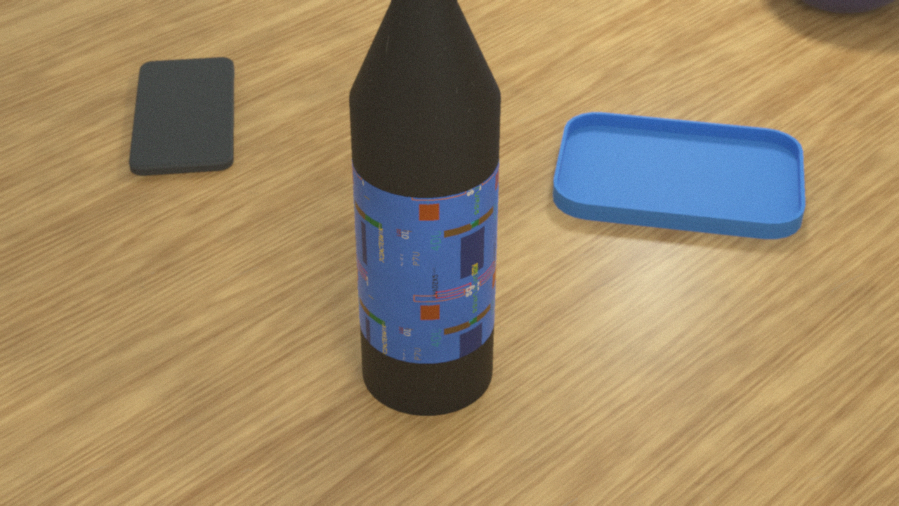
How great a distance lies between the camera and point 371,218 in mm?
698

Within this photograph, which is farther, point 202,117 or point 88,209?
point 202,117

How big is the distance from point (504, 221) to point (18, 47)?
44.7 cm

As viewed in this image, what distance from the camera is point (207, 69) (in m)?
1.053

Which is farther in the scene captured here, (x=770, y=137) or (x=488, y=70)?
(x=770, y=137)

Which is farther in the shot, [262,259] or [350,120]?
[262,259]

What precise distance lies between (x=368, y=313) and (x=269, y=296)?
0.418ft

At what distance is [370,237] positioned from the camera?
70.7 cm

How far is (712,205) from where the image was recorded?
0.923m

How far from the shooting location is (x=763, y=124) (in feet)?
3.310

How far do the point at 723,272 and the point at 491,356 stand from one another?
0.182 m

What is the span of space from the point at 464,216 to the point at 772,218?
0.996 feet

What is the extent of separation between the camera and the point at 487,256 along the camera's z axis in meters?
0.722

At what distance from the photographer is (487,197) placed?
69.6 centimetres

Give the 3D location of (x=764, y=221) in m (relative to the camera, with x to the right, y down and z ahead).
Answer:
(0.205, -0.020, 0.892)

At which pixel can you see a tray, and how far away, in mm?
[680, 175], 951 mm

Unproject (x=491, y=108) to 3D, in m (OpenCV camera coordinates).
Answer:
(0.020, -0.070, 0.669)

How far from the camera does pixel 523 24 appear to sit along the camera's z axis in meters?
1.128
